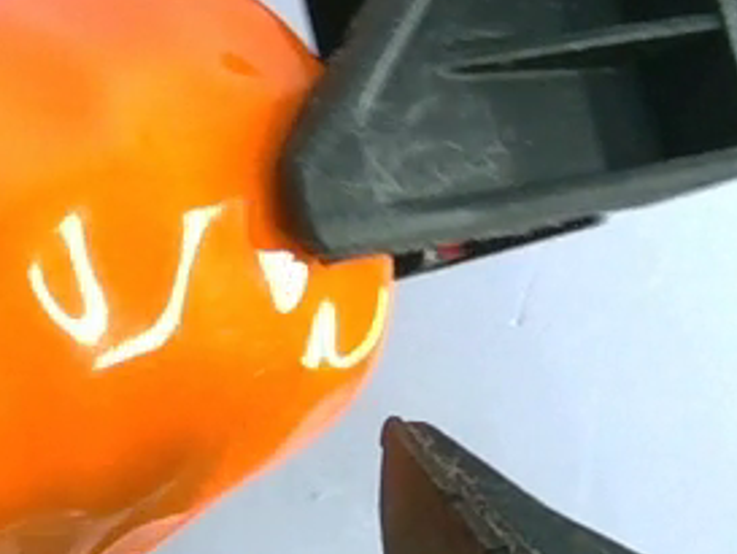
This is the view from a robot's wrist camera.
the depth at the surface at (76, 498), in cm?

13.0

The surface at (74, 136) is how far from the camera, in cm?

13.2

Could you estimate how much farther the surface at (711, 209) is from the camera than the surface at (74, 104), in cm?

64.9

